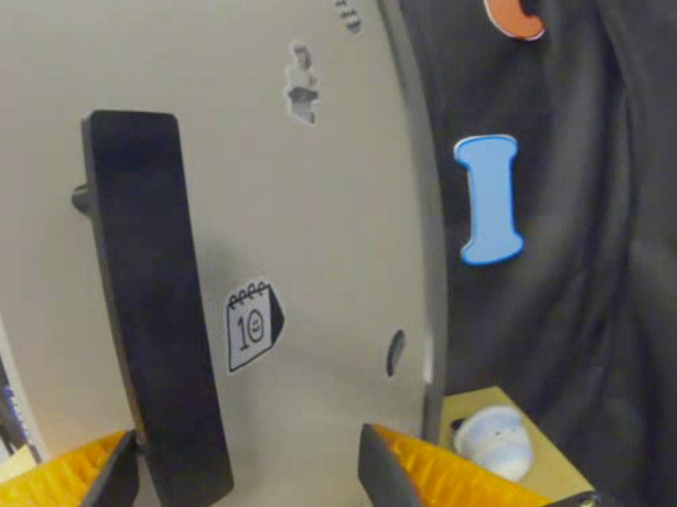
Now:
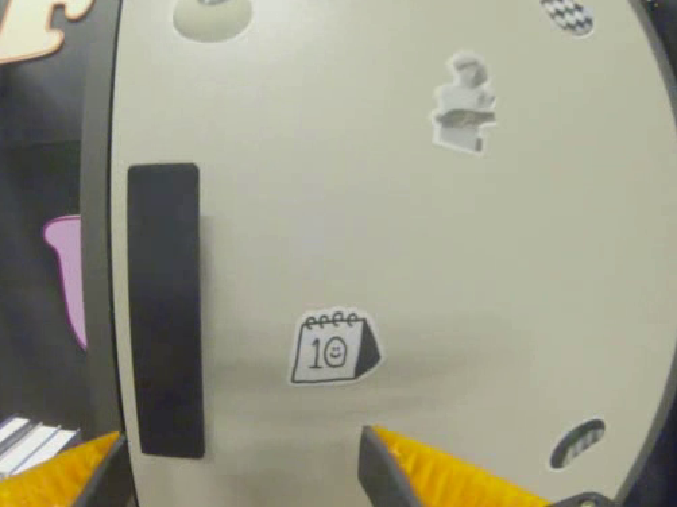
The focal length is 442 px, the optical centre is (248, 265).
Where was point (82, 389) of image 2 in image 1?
hidden
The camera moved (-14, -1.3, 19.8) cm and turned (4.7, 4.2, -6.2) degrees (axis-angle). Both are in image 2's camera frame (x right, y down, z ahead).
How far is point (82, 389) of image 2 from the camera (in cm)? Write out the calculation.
Same point in image 1: hidden, so can't triangulate
Depth by eye ≈ 65.9 cm
